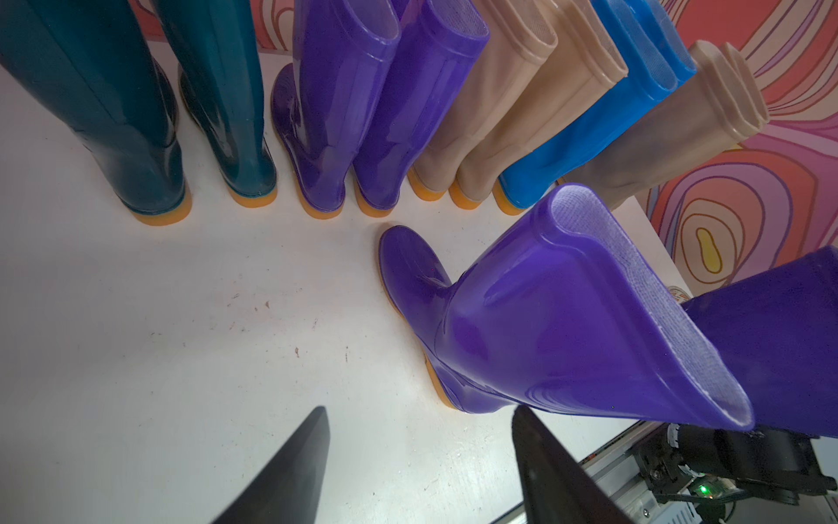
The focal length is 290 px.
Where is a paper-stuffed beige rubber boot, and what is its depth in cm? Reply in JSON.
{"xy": [708, 115], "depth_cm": 37.5}
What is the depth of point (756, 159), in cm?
55.2
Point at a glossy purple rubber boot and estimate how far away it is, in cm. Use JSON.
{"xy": [568, 274], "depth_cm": 18.1}
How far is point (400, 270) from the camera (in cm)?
37.6
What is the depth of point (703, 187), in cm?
63.0
